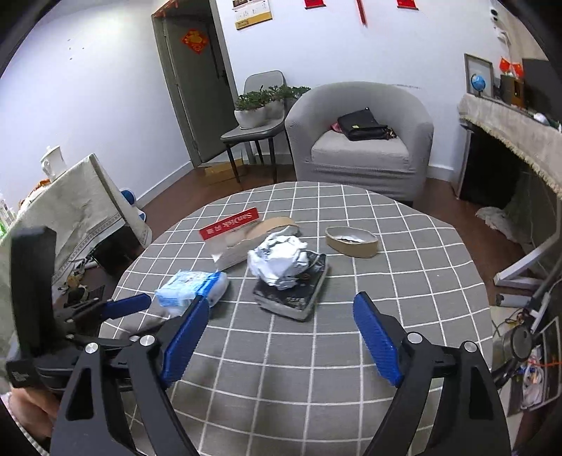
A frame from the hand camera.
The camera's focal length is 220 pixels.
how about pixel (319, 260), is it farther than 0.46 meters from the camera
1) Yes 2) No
2
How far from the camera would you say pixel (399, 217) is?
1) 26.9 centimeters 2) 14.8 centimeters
1
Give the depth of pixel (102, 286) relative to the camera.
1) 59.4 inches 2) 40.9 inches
2
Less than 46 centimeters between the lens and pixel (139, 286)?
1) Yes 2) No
1
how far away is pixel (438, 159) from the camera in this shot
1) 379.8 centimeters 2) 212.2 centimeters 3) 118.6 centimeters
3
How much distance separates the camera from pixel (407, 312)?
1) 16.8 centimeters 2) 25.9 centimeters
1
